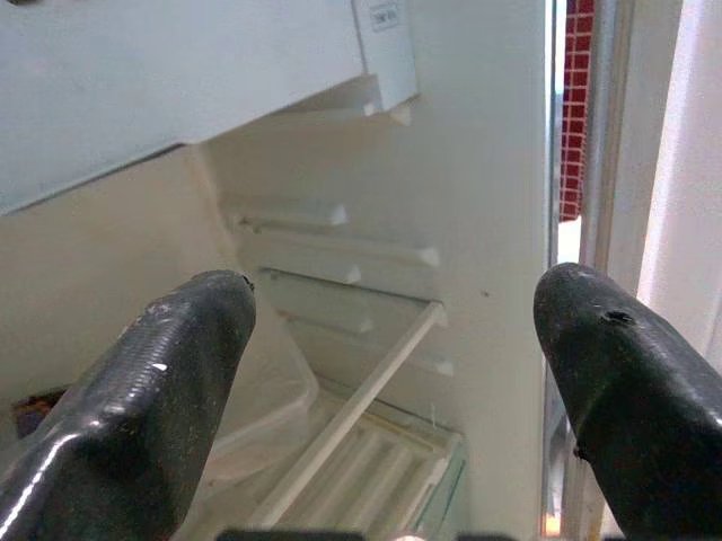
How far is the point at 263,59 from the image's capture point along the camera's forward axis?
8.15 inches

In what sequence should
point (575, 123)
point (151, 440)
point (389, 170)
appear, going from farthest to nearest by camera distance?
point (389, 170), point (575, 123), point (151, 440)

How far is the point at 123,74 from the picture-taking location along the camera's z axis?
162mm

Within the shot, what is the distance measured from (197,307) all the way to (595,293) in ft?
0.229

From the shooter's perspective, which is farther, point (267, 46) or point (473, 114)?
point (473, 114)

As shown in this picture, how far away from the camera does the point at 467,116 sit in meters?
0.289

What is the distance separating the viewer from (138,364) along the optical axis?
63 millimetres

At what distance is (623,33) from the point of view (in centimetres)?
22.1

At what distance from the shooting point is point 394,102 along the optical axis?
28.8 cm

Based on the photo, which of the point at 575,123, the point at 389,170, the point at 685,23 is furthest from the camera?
the point at 389,170

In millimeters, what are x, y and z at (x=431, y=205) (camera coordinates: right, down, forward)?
(51, -49, 346)

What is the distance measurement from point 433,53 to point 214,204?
0.304m

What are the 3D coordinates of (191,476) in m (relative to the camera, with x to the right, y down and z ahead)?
(-0.028, 0.033, 0.074)

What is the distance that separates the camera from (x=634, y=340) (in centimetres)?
6.8

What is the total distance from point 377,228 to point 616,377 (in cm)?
32.7

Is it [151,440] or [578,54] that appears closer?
[151,440]

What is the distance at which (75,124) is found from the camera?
15.4 centimetres

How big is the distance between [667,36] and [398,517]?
1.385 feet

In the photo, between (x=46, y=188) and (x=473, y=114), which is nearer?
(x=46, y=188)

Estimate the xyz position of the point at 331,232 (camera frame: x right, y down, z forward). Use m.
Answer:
(-0.030, -0.035, 0.427)

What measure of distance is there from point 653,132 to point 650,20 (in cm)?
5.2

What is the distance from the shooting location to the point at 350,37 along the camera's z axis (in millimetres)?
248

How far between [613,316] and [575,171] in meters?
0.239
